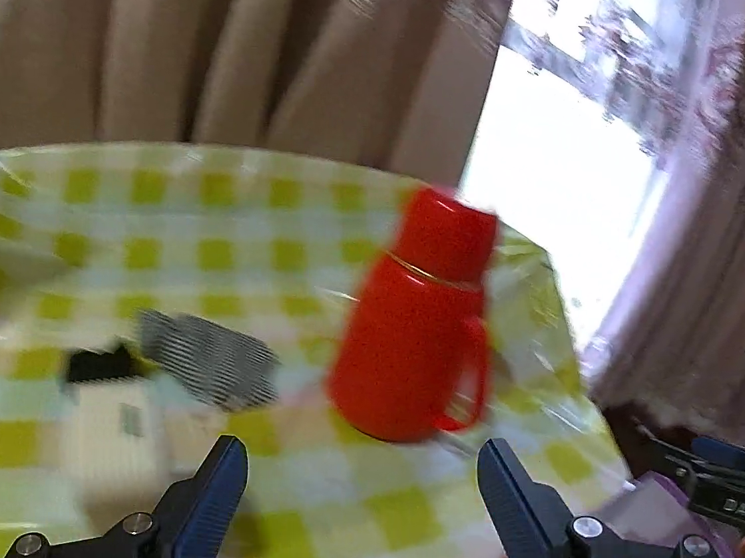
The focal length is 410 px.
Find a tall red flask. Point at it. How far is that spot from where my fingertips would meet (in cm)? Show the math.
Where the fingertips would meet: at (360, 439), depth ≈ 13.1 cm
Tall red flask: at (415, 326), depth ≈ 32.6 cm
Ahead = object depth − fingertip depth = 32.6 − 13.1 = 19.5 cm
Right of the fingertips ≈ 4.3 cm
Down from the fingertips ≈ -3.9 cm
Straight-line distance = √(ahead² + right² + down²) = √(19.5² + 4.3² + (-3.9)²) = 20.3 cm
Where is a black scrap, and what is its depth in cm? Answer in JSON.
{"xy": [98, 366], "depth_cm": 32.6}
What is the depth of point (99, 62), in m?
0.425
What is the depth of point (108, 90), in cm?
45.2
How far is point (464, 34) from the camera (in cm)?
54.5
